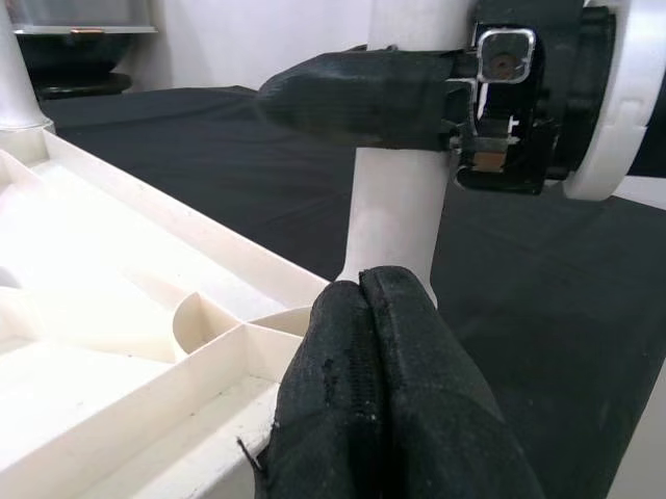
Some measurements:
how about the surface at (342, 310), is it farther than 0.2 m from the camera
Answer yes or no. No
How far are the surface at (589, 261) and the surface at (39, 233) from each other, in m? ~0.404 m
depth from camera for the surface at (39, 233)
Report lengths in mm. ~269 mm
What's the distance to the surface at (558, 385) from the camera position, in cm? ~21.8 cm
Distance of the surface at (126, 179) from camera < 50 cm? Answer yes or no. Yes
